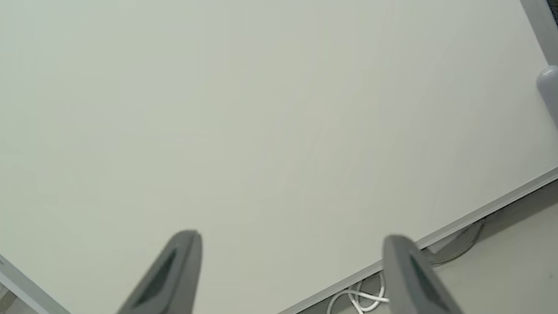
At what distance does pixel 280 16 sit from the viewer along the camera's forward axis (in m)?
0.677

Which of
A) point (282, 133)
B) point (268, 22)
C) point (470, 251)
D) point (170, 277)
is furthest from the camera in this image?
point (470, 251)

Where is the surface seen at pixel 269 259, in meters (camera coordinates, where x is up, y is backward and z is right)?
(-0.192, -0.848, -0.019)

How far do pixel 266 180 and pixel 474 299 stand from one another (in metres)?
0.399

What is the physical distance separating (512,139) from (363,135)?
23.5cm

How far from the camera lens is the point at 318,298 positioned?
87.5 cm

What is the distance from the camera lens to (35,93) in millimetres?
745

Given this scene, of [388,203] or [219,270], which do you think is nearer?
[388,203]

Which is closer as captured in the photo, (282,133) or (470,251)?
(282,133)

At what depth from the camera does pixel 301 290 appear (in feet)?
2.867

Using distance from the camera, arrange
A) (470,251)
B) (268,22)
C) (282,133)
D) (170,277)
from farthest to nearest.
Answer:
(470,251)
(282,133)
(268,22)
(170,277)

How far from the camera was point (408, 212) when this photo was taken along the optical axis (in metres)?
0.789

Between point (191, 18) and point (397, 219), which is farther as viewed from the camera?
point (397, 219)

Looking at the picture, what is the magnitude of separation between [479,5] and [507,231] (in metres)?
0.396

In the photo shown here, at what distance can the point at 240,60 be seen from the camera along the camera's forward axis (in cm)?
70.4

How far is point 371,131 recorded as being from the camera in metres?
0.734

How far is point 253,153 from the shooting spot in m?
0.763

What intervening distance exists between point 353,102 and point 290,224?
0.241 metres

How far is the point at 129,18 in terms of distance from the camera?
69.0 cm

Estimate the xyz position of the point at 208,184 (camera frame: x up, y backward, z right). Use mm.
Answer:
(-48, -792, -121)

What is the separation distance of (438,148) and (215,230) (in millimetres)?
408

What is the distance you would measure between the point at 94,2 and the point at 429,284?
2.314ft

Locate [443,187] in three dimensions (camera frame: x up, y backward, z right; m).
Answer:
(-0.051, -0.766, 0.275)
